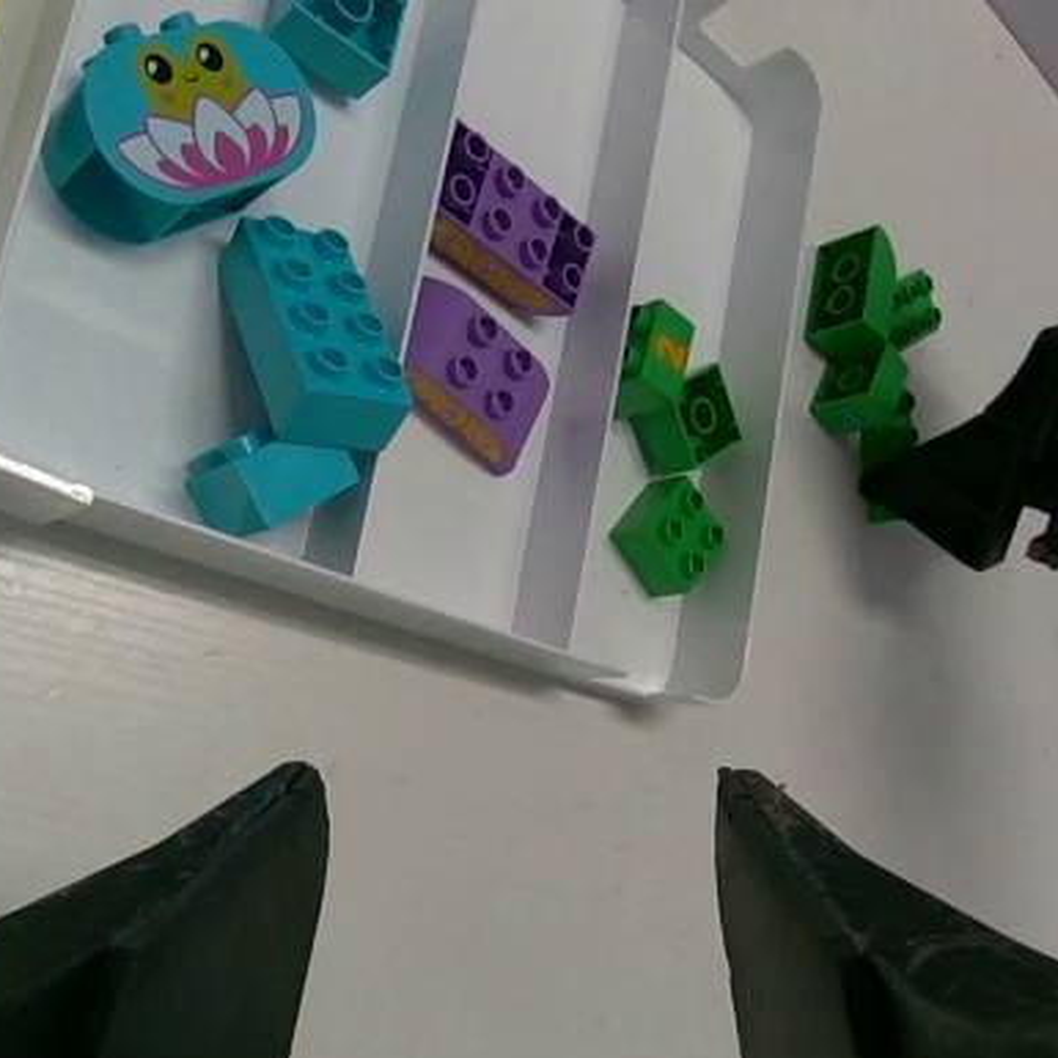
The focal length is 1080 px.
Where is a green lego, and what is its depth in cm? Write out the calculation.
Location: (666, 537)
Opposite edges: (639, 495), (700, 579)
Size in pixels = sqrt((700 - 639)^2 + (579 - 495)^2) = 104 px
Actual size: about 3.8 cm
Distance = focal length * actual size / size in pixels = 1080 * 3.8 / 104 = 39.5 cm
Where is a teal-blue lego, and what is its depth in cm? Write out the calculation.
Location: (331, 372)
Opposite edges: (270, 218), (357, 449)
Size in pixels = sqrt((357 - 270)^2 + (449 - 218)^2) = 247 px
Actual size: about 6.5 cm
Distance = focal length * actual size / size in pixels = 1080 * 6.5 / 247 = 28.4 cm
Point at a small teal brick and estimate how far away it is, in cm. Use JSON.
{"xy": [361, 61], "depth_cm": 30.6}
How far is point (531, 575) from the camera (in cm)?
36.4
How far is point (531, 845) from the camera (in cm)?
37.2
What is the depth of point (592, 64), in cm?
39.4
